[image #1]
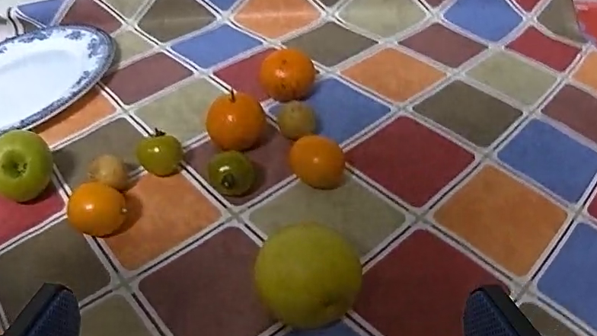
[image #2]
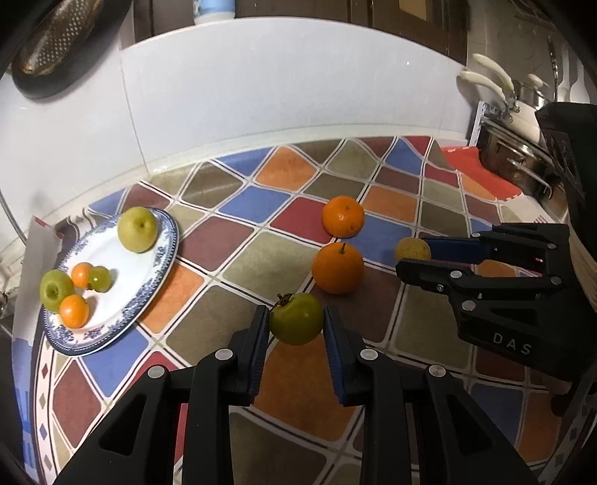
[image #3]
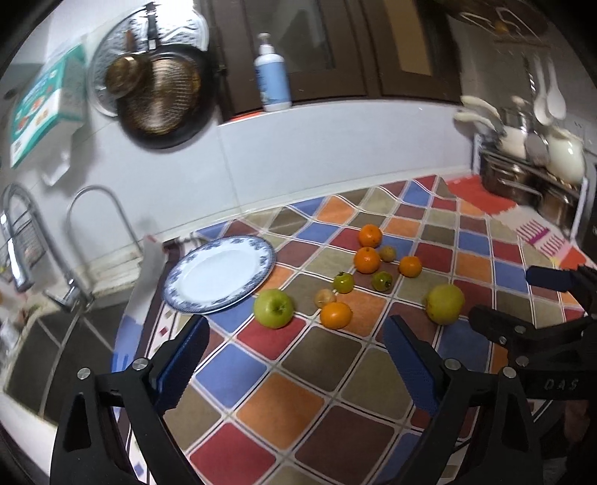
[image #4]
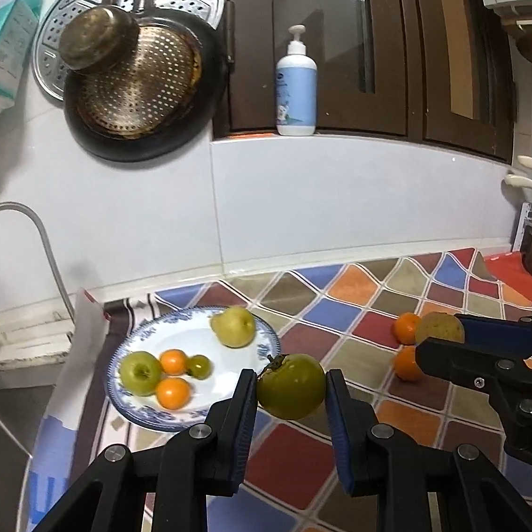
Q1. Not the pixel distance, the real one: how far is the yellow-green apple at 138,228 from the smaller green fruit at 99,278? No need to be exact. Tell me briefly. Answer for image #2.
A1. Around 3 inches, point to point.

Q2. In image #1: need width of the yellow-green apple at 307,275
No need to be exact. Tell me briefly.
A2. Close to 2 inches.

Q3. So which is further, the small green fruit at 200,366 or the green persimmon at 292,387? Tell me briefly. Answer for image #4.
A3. The small green fruit.

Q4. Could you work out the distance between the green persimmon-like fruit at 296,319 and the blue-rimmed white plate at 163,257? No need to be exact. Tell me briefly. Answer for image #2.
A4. Around 6 inches, point to point.

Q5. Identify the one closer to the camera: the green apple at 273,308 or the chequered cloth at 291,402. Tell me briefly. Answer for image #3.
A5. The chequered cloth, by the look of it.

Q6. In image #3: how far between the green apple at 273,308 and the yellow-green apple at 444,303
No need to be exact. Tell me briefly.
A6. Looks like 8 inches.

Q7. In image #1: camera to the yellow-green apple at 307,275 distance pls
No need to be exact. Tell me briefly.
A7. Estimated at 8 inches.

